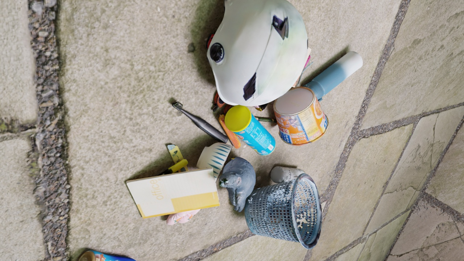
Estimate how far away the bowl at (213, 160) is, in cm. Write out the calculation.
Edge pixels: (231, 146), (214, 180)
Real span across the line of sight: about 9.9 cm
Apparent span = sqrt((231 - 214)^2 + (180 - 146)^2) = 38 px
Focal length: about 330 px
Distance = focal length * real span / apparent span = 330 * 9.9 / 38 = 86.0 cm
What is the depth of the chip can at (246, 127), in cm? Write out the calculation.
Edge pixels: (228, 109), (271, 152)
Real span across the line of sight: about 16.4 cm
Apparent span = sqrt((271 - 228)^2 + (152 - 109)^2) = 61 px
Distance = focal length * real span / apparent span = 330 * 16.4 / 61 = 88.7 cm
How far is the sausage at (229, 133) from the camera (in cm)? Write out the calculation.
Edge pixels: (219, 115), (239, 147)
Real span across the line of sight: about 10.4 cm
Apparent span = sqrt((239 - 219)^2 + (147 - 115)^2) = 38 px
Distance = focal length * real span / apparent span = 330 * 10.4 / 38 = 90.3 cm
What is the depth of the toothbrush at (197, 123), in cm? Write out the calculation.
Edge pixels: (172, 103), (227, 142)
Real span across the line of sight: about 16.6 cm
Apparent span = sqrt((227 - 172)^2 + (142 - 103)^2) = 67 px
Distance = focal length * real span / apparent span = 330 * 16.6 / 67 = 81.8 cm
